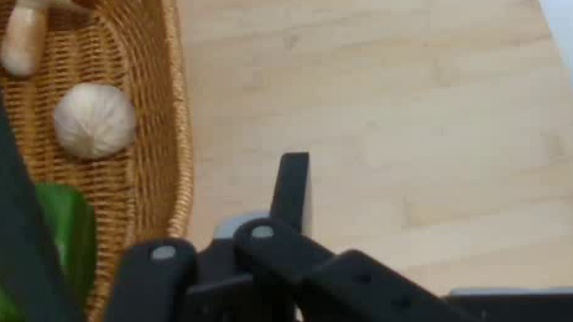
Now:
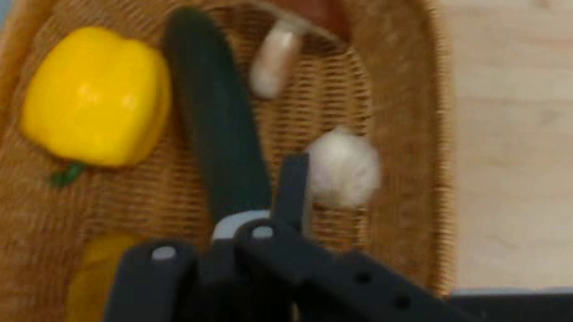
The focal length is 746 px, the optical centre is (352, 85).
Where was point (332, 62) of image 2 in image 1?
[86, 33]
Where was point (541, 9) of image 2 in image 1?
out of view
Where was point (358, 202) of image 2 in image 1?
[115, 144]
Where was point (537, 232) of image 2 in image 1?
[290, 138]
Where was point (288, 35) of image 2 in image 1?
[30, 11]
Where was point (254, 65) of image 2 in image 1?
[2, 46]
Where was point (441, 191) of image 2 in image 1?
[176, 112]
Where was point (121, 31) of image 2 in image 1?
out of view
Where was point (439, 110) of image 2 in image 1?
[166, 40]
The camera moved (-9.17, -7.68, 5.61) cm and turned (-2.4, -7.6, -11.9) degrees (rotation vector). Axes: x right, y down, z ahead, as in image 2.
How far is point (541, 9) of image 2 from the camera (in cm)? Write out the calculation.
In image 1: out of view, so can't triangulate
Depth by eye ~ 53.2 cm
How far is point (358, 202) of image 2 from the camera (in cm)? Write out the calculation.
In image 1: (115, 144)
Lens distortion: small
Without the rotation = (115, 144) rotated by (2.4, 7.6, 11.9) degrees = (216, 73)
Parallax in x = 216 - 358 = -142 px
Pixels from centre = 216 - 352 = -136 px
Depth = (focal length * move right - pixels from centre * move ahead) / parallax = (746 * (-9.17) - (-136) * 5.61) / (-142) = (-6840.82 - (-762.96)) / (-142) = -6077.86 / (-142) = 42.8 cm
